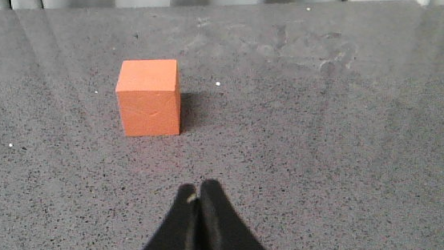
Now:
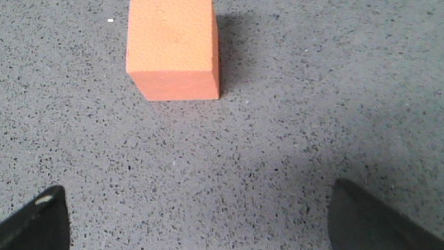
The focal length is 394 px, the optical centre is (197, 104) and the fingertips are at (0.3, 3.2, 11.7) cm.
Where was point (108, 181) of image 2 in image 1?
[85, 184]
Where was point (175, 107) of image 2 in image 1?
[146, 140]
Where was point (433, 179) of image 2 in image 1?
[338, 176]
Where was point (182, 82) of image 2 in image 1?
[153, 107]
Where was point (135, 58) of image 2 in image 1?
[123, 84]
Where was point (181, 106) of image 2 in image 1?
[150, 139]
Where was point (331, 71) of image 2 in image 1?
[259, 120]
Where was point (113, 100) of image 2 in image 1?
[97, 136]
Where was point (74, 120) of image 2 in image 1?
[63, 148]
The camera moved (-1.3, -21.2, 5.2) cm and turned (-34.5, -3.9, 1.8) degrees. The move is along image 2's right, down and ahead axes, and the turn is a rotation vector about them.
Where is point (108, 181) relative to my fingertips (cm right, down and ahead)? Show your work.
Match in image 1: (85, 184)
Lens distortion: small
With the camera's turn undone = (85, 184) rotated by (34.5, 3.9, -1.8) degrees = (107, -59)
Disparity in y = -59 − 181 = -240 px
Pixels from centre = -59 − 104 = -163 px
Depth = (focal length × move down − pixels from centre × move ahead) / disparity = (394 × (-21.2) − (-163) × 5.2) / (-240) = (-8352.8 − (-847.6)) / (-240) = -7505.2 / (-240) = 31.3 cm
Right of the camera = (x − centre x) × depth / focal length = (108 − 197) × 31.3 / 394 = -7.1 cm
Down from the camera = (y − centre y) × depth / focal length = (181 − 104) × 31.3 / 394 = 6.1 cm
From the fingertips = (right, down, depth) − fingertips = (-7.1, 6.1, 31.3) − (0.3, 3.2, 11.7) = (-7.4, 2.9, 19.6) cm
Would closing now pinch that exact spot? no
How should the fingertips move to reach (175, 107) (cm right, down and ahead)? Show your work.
Match in image 1: (146, 140)
Lens distortion: small
With the camera's turn undone = (146, 140) rotated by (34.5, 3.9, -1.8) degrees = (166, -115)
Disparity in y = -115 − 107 = -222 px
Pixels from centre = -115 − 104 = -219 px
Depth = (focal length × move down − pixels from centre × move ahead) / disparity = (394 × (-21.2) − (-219) × 5.2) / (-222) = (-8352.8 − (-1138.8)) / (-222) = -7214 / (-222) = 32.5 cm
Right of the camera = (x − centre x) × depth / focal length = (175 − 197) × 32.5 / 394 = -1.8 cm
Down from the camera = (y − centre y) × depth / focal length = (107 − 104) × 32.5 / 394 = 0.2 cm
From the fingertips = (right, down, depth) − fingertips = (-1.8, 0.2, 32.5) − (0.3, 3.2, 11.7) = (-2.1, -3.0, 20.8) cm
Would closing now pinch that exact spot? no
